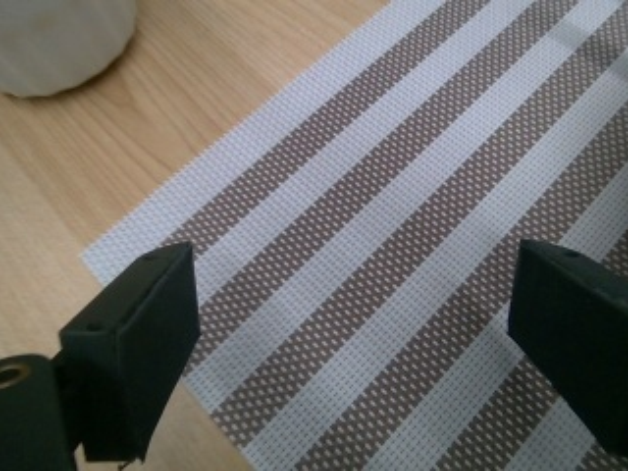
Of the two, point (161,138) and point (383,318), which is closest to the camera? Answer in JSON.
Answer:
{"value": "point (383,318)"}
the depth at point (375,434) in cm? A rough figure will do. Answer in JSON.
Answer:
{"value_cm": 10}
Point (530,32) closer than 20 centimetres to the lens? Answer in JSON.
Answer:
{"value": true}
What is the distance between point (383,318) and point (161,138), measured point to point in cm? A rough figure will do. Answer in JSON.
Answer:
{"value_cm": 9}
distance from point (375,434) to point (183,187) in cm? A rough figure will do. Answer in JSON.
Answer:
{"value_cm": 9}
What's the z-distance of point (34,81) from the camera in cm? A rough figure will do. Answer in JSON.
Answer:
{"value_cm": 13}
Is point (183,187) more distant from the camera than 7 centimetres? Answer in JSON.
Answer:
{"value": true}
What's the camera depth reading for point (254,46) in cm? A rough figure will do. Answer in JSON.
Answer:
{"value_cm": 15}
